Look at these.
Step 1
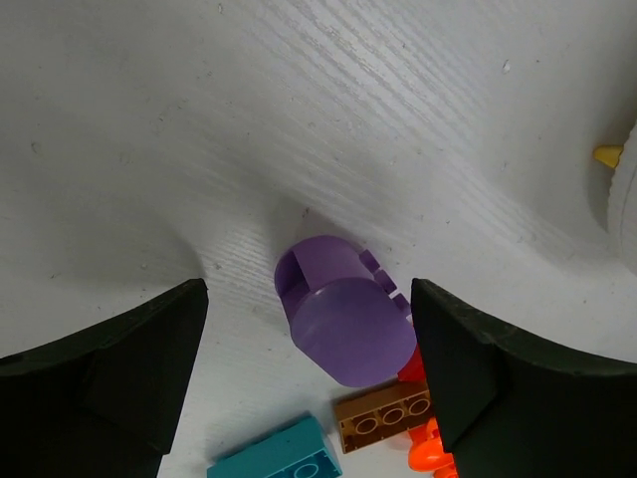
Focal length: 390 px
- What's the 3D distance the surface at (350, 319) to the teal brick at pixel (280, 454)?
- 0.105 metres
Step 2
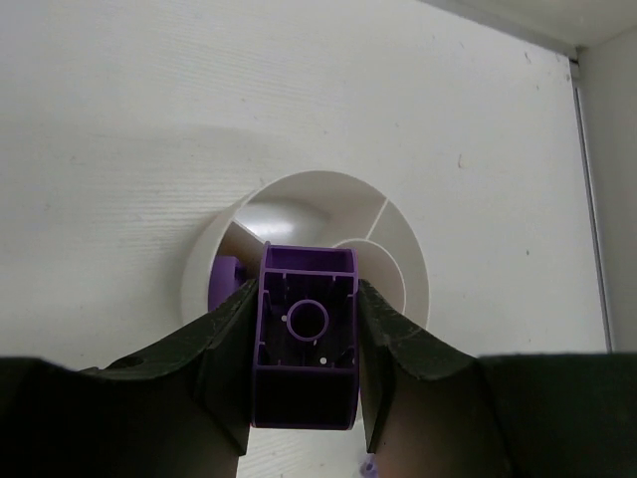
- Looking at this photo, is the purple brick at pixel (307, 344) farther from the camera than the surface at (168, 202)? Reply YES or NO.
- NO
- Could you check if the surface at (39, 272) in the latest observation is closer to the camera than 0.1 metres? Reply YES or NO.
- NO
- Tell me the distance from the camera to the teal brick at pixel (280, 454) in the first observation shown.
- 0.198 metres
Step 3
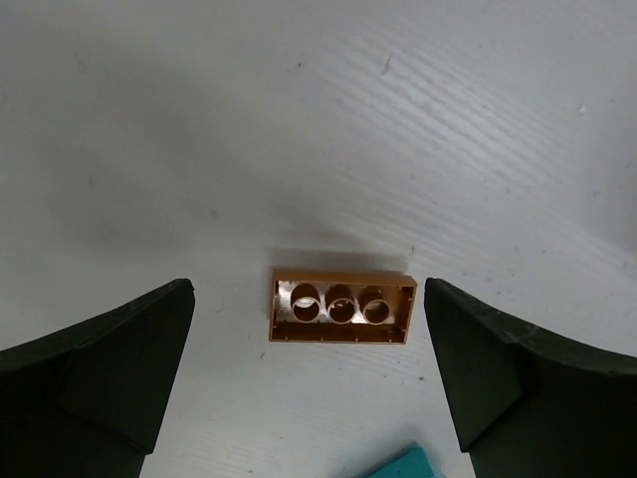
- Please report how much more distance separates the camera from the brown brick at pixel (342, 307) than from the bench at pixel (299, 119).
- 0.025 metres
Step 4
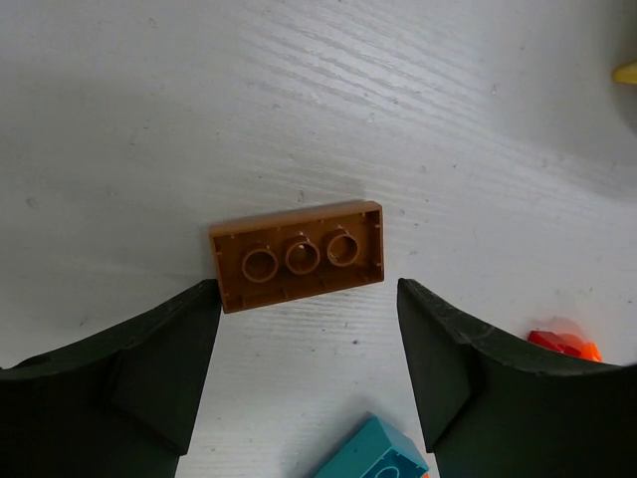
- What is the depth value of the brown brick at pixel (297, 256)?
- 0.148 metres
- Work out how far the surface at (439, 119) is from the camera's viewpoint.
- 0.154 metres
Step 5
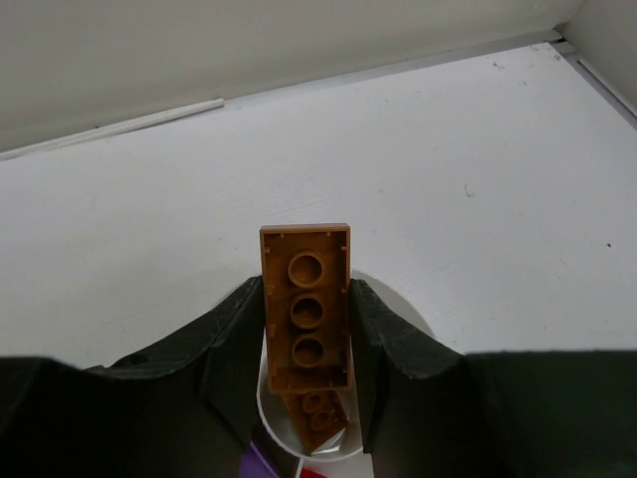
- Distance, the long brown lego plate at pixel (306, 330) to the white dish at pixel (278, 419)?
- 0.056 metres
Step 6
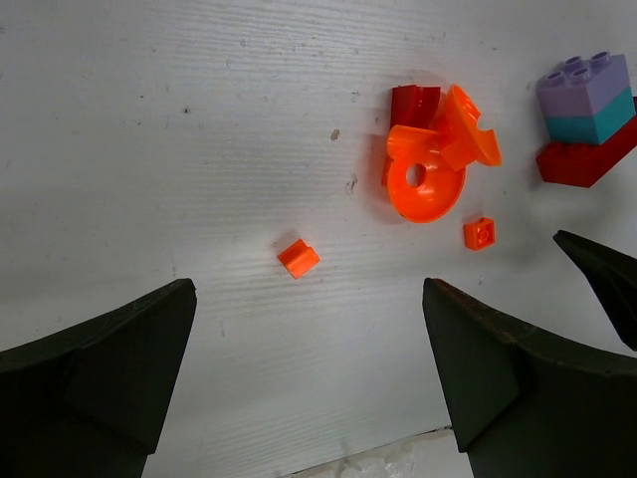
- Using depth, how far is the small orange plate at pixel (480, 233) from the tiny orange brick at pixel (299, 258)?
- 0.120 metres
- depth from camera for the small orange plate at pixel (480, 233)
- 0.239 metres
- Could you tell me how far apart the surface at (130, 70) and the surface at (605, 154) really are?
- 0.256 metres
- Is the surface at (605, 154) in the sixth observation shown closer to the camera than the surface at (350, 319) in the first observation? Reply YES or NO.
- NO
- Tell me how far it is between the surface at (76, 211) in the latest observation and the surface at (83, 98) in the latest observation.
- 0.045 metres
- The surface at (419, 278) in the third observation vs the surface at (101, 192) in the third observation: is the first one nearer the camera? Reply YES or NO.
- NO
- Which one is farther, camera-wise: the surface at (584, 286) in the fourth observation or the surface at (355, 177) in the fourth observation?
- The surface at (584, 286) in the fourth observation
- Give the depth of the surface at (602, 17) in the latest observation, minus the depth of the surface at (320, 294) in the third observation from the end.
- 0.088 metres
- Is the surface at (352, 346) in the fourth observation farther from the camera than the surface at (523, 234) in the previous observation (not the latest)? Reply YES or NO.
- NO
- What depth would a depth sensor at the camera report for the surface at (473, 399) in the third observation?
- 0.103 metres
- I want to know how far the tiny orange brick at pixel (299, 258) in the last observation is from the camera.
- 0.190 metres
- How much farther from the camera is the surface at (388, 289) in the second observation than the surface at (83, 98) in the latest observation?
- 0.074 metres
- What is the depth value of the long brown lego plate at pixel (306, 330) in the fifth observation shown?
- 0.144 metres
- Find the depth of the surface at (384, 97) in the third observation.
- 0.156 metres
